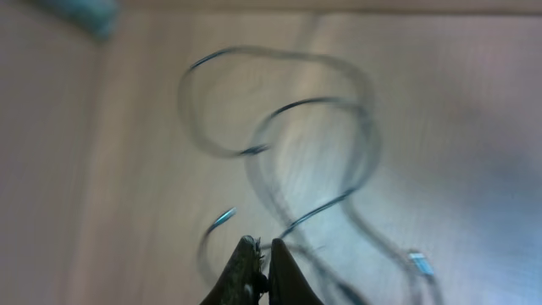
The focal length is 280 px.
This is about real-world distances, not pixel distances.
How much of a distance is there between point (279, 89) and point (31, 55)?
38.9cm

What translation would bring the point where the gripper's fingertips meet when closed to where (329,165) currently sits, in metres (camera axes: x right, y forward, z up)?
(0.084, 0.282, 0.015)

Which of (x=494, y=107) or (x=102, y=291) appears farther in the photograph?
(x=102, y=291)

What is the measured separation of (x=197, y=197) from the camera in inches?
17.20

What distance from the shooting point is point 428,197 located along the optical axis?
33.8cm

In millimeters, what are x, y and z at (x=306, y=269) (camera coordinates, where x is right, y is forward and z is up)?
(52, 380, -164)

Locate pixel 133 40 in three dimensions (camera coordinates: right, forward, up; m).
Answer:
(-0.245, 0.494, 0.201)

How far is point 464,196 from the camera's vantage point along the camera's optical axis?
12.86 inches

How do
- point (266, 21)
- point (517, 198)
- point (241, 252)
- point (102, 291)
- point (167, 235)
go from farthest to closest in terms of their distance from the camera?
1. point (102, 291)
2. point (167, 235)
3. point (266, 21)
4. point (517, 198)
5. point (241, 252)

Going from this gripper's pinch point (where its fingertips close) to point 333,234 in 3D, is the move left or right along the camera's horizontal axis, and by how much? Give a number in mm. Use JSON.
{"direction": "right", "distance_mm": 88}

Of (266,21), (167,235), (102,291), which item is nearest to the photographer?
(266,21)

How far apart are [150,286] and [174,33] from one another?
0.430 metres

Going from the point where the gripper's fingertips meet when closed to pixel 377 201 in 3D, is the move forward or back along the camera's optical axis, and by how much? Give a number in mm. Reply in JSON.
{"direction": "forward", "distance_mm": 261}

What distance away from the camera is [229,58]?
0.431 meters

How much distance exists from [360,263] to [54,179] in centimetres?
52.6

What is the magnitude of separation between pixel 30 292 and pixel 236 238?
1.283 ft

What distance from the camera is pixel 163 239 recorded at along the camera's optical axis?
0.454 meters

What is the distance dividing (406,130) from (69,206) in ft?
1.944

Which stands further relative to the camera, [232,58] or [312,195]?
[232,58]

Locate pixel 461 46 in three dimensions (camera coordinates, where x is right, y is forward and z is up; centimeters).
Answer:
(23.8, 33.4, 12.9)

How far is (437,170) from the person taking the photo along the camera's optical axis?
0.336 m

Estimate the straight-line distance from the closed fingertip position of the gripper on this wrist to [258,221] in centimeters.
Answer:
31.7

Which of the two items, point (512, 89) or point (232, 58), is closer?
point (512, 89)

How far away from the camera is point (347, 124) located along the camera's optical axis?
14.63 inches

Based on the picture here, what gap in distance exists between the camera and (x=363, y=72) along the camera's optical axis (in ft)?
1.207

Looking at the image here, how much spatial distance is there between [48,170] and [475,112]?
0.653 meters

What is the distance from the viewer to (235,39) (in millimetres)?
430
